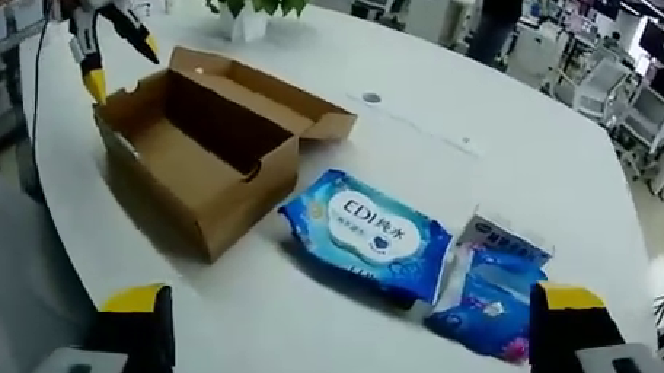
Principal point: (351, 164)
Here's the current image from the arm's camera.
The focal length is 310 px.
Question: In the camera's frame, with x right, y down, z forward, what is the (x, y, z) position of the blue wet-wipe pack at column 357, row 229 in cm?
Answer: [0.7, 8.0, 32.1]

